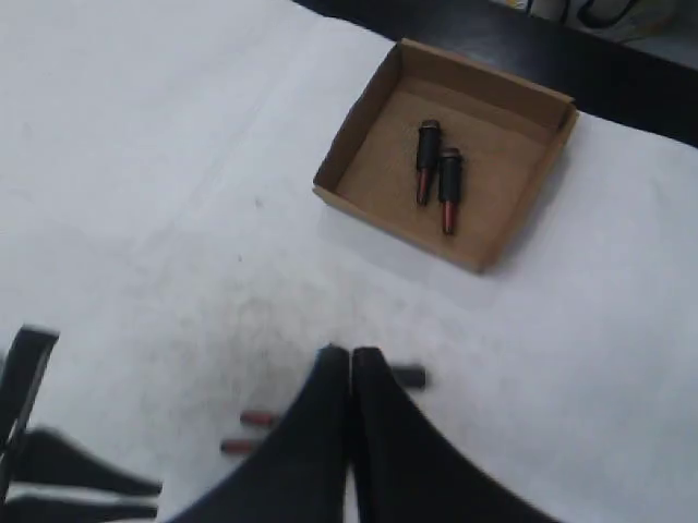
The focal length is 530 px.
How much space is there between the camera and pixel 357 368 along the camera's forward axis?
0.337 feet

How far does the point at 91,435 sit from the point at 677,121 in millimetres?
553

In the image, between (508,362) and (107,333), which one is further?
(107,333)

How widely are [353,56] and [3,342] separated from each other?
16.67 inches

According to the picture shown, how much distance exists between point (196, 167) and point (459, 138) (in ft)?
0.808

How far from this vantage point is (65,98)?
0.562 m

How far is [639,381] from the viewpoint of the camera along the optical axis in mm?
390

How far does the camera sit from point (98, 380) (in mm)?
472

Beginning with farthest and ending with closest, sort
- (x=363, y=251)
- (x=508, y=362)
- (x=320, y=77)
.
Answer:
(x=320, y=77), (x=363, y=251), (x=508, y=362)

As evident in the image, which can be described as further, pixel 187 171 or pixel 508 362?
pixel 187 171

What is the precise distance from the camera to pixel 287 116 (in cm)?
50.4

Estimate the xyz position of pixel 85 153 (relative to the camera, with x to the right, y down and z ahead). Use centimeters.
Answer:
(-26.6, -8.5, 53.9)

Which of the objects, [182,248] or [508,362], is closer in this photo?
[508,362]

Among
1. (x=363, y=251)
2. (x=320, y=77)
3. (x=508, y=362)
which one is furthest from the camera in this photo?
(x=320, y=77)

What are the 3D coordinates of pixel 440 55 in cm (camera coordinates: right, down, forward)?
(7.4, -15.1, 44.3)

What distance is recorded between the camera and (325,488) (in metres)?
0.066

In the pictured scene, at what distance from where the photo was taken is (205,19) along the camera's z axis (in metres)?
0.552

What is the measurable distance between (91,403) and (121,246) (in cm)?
14.1

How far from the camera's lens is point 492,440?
15.71 inches

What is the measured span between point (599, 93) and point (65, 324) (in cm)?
51.4

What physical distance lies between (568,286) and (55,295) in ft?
1.493

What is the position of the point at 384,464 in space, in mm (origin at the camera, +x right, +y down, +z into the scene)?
(5, 31, 72)

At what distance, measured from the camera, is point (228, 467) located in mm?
431
